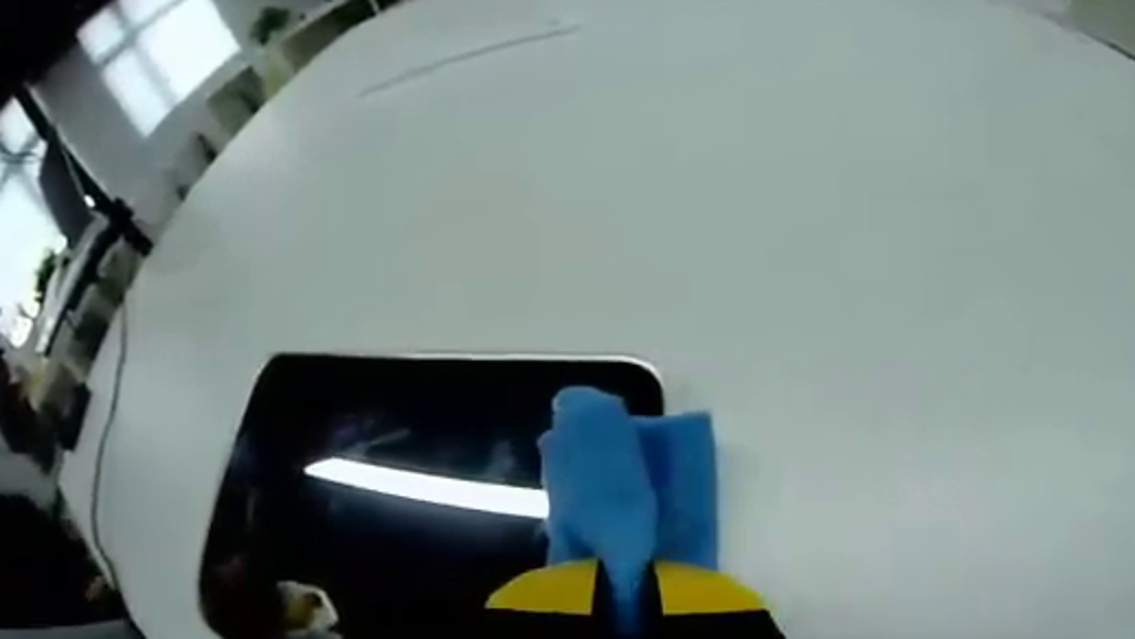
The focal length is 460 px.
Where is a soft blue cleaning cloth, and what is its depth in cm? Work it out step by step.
Location: (633, 488)
Endpoints: (549, 513), (714, 507)
Apparent size = sqrt((714 - 549)^2 + (513 - 507)^2) = 165 px
Actual size: about 4.2 cm
Depth = focal length * actual size / apparent size = 460 * 4.2 / 165 = 11.7 cm
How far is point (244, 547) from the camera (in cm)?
15.9
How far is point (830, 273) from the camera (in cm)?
16.8
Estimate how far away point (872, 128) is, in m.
0.210
